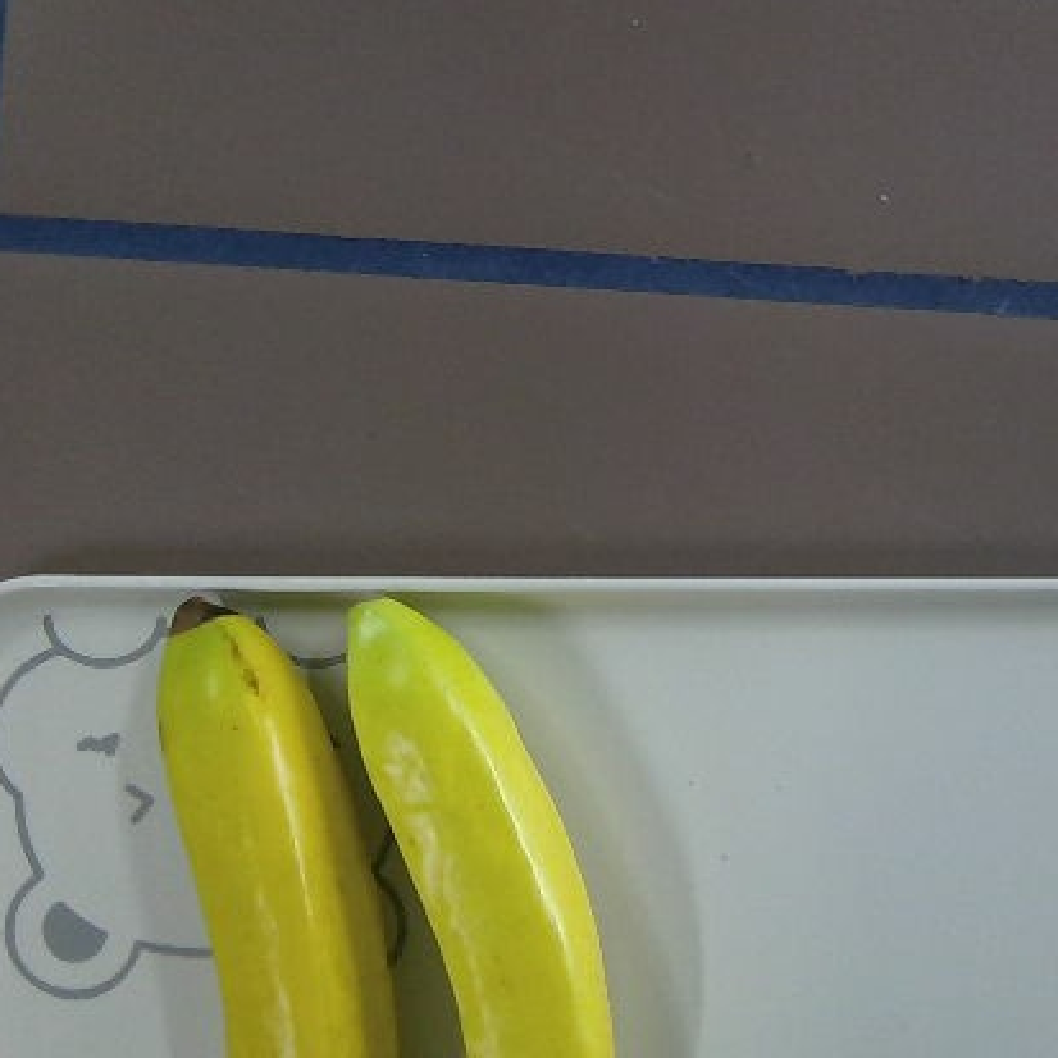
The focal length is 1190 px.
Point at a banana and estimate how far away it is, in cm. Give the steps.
Position in the image: (459, 787)
Edge pixels: (406, 858), (554, 806)
Apparent span = sqrt((554 - 406)^2 + (858 - 806)^2) = 157 px
Actual span: about 3.7 cm
Distance from the camera = focal length * actual span / apparent span = 1190 * 3.7 / 157 = 28.0 cm
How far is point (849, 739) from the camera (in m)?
0.318
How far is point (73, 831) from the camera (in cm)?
31.0
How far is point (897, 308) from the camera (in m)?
0.323
